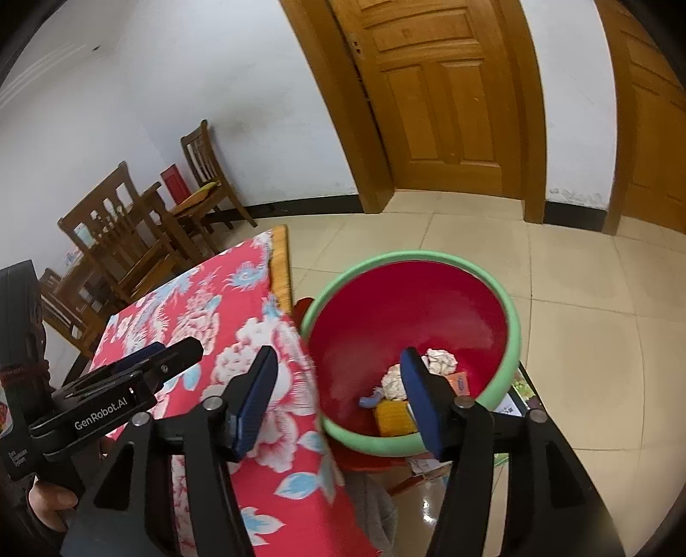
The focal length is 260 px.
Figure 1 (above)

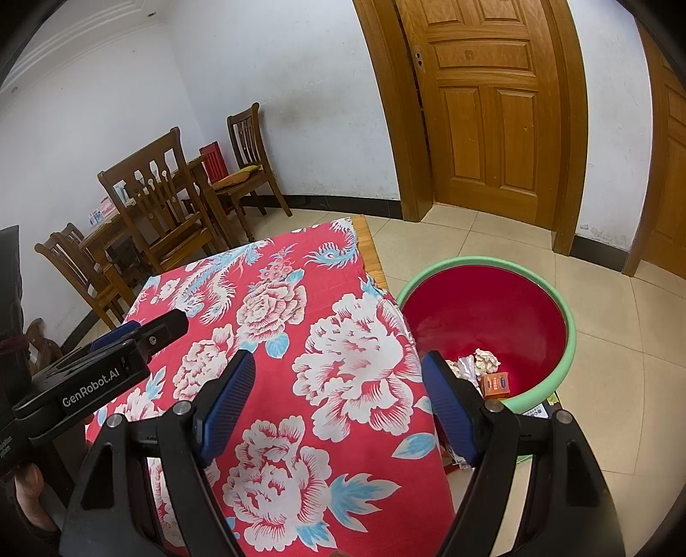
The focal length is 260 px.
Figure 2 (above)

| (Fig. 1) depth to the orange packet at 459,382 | 37.5 centimeters. |
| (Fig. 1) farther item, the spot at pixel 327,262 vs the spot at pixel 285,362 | The spot at pixel 327,262. |
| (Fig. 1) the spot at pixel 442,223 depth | 120.8 centimeters. |
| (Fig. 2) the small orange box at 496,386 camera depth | 38.7 centimeters. |
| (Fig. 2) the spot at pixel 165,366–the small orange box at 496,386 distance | 55.1 centimeters. |
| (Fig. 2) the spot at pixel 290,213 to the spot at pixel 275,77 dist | 104.9 centimeters. |
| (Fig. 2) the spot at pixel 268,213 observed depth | 216.1 centimeters. |
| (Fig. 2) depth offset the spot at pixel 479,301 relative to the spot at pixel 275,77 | -89.5 centimeters. |
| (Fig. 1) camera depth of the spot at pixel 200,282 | 43.7 centimeters. |
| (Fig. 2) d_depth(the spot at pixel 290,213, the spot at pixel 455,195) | 53.0 centimeters. |
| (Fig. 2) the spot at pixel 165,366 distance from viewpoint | 31.9 centimeters. |
